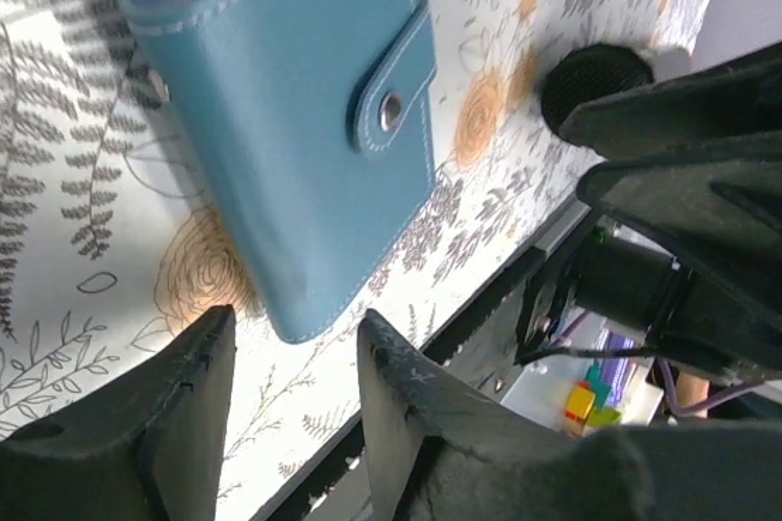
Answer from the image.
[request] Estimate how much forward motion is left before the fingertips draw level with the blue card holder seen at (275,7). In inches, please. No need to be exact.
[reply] 1 in
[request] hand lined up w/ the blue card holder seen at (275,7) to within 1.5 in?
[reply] No
